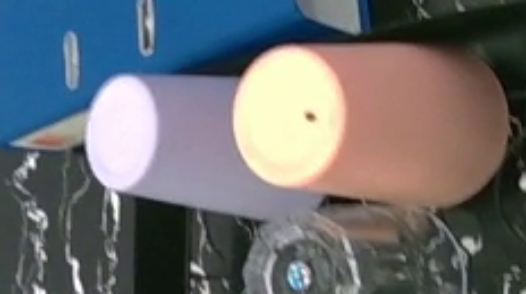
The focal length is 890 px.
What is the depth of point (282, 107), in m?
0.383
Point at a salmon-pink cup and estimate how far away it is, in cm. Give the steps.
Position in the image: (395, 123)
Edges: (366, 197), (377, 44)
Span in pixels = sqrt((377 - 366)^2 + (197 - 44)^2) = 153 px
Real span: about 6.8 cm
Depth = focal length * real span / span in pixels = 890 * 6.8 / 153 = 39.6 cm
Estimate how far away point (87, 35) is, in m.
0.617
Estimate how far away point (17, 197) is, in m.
0.808
